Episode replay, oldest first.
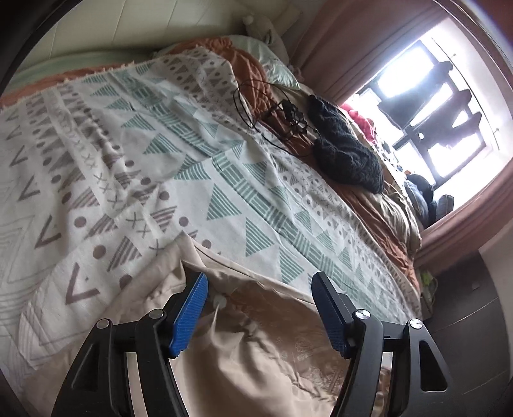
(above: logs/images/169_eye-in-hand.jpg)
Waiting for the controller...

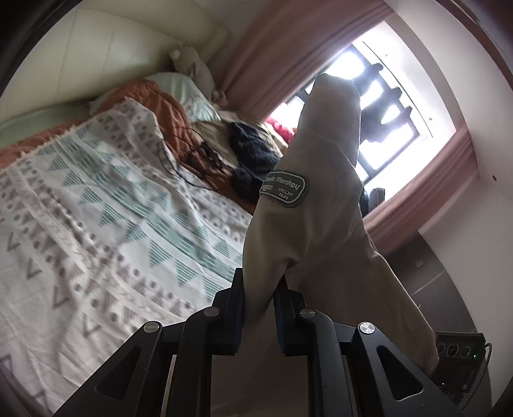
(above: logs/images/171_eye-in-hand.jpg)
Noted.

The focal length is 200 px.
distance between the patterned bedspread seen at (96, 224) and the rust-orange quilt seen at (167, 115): 50.7 centimetres
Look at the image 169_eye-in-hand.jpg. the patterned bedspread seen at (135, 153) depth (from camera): 25.3 centimetres
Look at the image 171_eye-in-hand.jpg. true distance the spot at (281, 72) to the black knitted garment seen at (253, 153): 74.1 centimetres
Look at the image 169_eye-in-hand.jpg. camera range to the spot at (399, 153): 181.6 centimetres
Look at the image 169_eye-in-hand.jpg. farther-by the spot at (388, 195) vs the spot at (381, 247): 34.4 centimetres
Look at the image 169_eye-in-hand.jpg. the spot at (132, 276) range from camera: 16.8 centimetres
